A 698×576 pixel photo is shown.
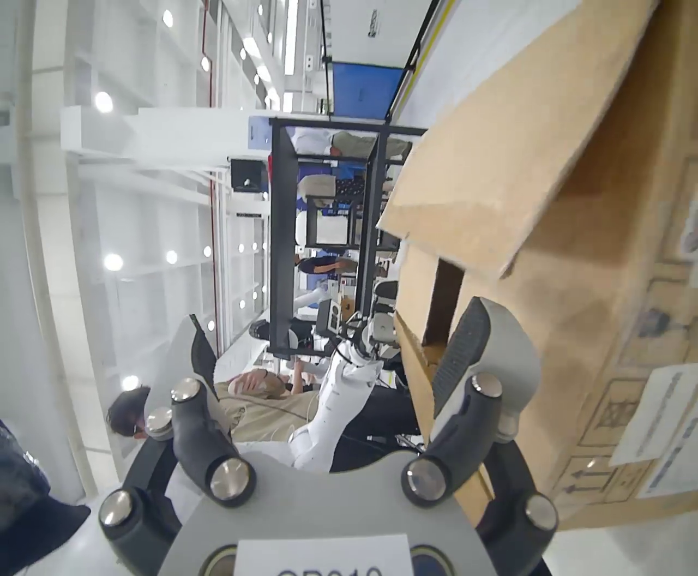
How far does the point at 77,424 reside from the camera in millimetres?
3234

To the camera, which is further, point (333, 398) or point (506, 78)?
point (333, 398)

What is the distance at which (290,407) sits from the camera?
1.008 metres

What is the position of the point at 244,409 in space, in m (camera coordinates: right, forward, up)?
(-0.363, 0.957, -0.452)

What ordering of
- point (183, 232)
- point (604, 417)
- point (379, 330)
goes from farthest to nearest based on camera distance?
1. point (183, 232)
2. point (379, 330)
3. point (604, 417)

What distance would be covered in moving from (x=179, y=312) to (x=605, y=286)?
5.796 meters

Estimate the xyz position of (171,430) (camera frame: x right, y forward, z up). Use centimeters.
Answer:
(-4.9, 7.4, -4.1)

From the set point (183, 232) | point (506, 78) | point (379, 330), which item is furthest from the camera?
point (183, 232)

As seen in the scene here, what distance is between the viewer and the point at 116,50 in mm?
3023

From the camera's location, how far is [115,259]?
371.7 centimetres

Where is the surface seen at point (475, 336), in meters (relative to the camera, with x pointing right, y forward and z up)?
(0.044, 0.087, -0.017)

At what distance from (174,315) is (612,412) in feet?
18.833

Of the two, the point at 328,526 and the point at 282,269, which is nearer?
the point at 328,526

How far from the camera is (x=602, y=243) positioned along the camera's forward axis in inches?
4.00

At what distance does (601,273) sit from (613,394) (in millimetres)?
49

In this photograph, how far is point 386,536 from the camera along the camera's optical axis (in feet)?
0.153

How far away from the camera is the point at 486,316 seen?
8.8cm

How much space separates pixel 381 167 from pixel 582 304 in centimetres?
80.1

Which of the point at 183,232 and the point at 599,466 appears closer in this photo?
the point at 599,466

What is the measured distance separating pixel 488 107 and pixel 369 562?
0.725ft

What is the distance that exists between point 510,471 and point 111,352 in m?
5.046

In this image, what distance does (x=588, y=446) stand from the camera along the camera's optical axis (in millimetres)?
106

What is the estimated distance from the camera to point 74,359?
311.0 centimetres
